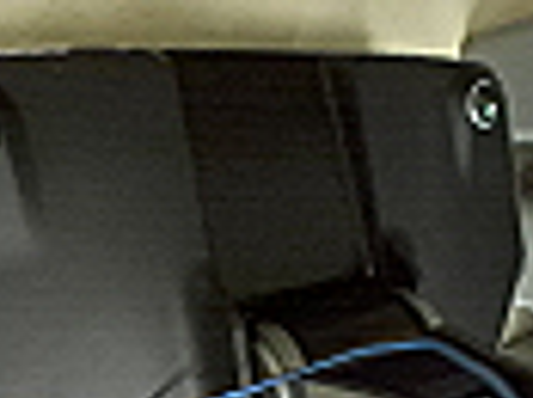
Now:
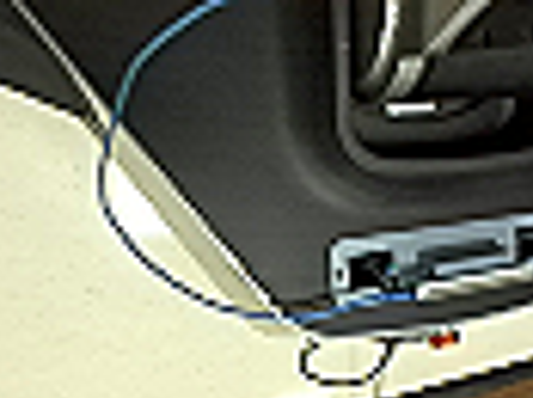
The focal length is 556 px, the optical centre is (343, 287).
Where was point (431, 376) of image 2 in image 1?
out of view
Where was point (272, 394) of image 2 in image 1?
out of view
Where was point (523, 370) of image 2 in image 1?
out of view
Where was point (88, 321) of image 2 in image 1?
out of view
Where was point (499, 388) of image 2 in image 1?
out of view
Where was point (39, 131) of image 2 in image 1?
out of view
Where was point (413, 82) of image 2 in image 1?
out of view
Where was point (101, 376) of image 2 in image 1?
out of view
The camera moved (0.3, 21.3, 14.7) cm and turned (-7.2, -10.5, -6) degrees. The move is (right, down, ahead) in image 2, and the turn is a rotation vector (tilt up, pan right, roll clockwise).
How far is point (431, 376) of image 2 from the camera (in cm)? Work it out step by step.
In image 1: out of view, so can't triangulate
Depth by eye ≈ 95.8 cm
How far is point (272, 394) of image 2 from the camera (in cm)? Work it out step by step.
In image 1: out of view, so can't triangulate
Depth by eye ≈ 84.6 cm
